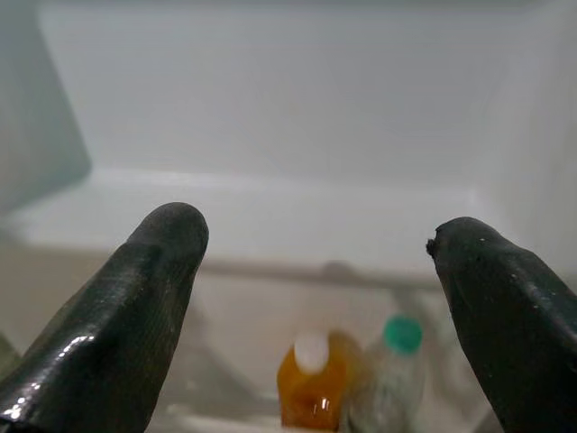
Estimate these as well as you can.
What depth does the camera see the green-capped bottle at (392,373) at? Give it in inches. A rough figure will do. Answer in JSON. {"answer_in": 12}
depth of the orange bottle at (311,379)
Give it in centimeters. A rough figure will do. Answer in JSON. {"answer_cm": 30}
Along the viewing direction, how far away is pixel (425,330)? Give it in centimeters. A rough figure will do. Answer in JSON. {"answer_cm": 25}
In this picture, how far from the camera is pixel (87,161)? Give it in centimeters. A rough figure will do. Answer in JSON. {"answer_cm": 23}
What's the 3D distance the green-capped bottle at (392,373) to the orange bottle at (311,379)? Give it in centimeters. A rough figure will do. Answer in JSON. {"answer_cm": 7}
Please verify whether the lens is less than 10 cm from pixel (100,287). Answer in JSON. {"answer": true}
